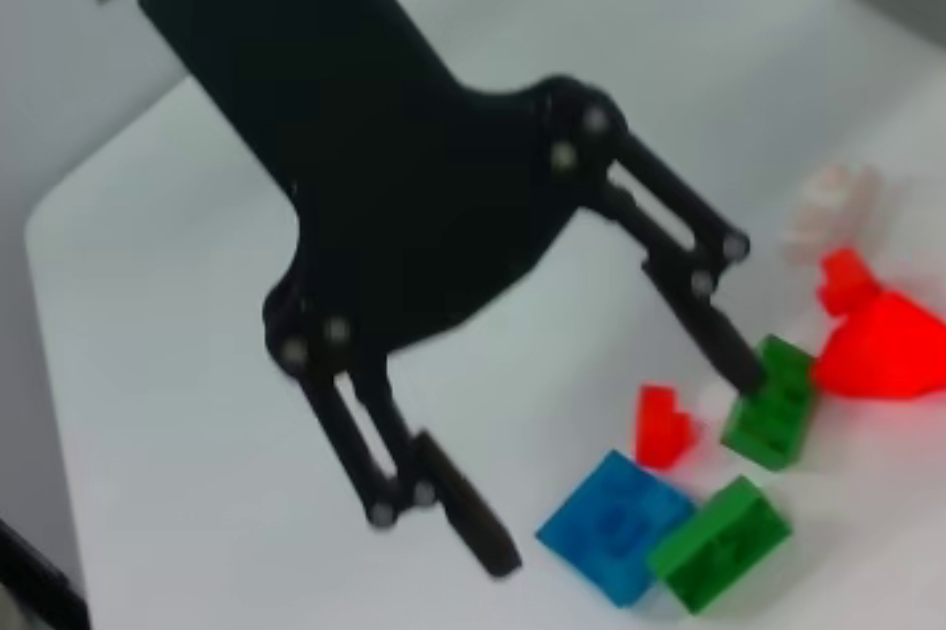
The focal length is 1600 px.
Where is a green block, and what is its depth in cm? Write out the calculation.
Position in the image: (737, 525)
Endpoints: (669, 587), (767, 502)
Size in pixels = √((767 − 669)² + (587 − 502)²) = 130 px
Real size ≈ 3.1 cm
Depth = focal length × real size / size in pixels = 1600 × 3.1 / 130 = 38.2 cm
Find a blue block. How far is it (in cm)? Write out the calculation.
Position in the image: (621, 512)
Endpoints: (582, 573), (659, 482)
Size in pixels = √((659 − 582)² + (573 − 482)²) = 119 px
Real size ≈ 3.0 cm
Depth = focal length × real size / size in pixels = 1600 × 3.0 / 119 = 40.3 cm
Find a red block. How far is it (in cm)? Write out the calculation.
Position in the image: (663, 427)
Endpoints: (666, 387), (666, 469)
Size in pixels = 469 − 387 = 82 px
Real size ≈ 2.1 cm
Depth = focal length × real size / size in pixels = 1600 × 2.1 / 82 = 41.0 cm
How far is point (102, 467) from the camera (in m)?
0.610
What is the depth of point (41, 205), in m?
0.845
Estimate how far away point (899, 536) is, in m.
0.368
